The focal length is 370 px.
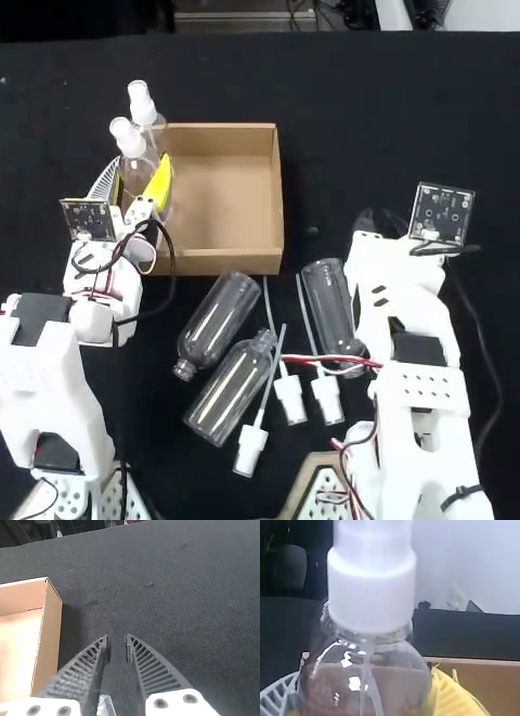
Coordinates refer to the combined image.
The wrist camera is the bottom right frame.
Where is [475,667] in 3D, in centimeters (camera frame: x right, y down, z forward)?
(4.8, 2.8, 21.4)

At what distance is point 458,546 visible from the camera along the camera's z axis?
4.382ft

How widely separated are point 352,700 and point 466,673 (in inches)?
4.97

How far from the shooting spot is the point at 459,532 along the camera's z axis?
4.347 ft

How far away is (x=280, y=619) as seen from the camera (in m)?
0.32

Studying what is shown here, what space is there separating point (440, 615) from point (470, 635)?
4.1 centimetres

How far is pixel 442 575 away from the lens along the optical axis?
145.9 cm

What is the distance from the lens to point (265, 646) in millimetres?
277

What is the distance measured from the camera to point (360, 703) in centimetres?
10.2

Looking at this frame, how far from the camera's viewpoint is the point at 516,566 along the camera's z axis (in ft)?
3.59

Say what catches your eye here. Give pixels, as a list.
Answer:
- capped bottle [364,655]

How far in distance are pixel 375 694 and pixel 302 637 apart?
0.21 m

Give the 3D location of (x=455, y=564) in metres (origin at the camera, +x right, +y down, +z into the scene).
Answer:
(0.240, -0.198, 1.375)

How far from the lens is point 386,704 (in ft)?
0.34
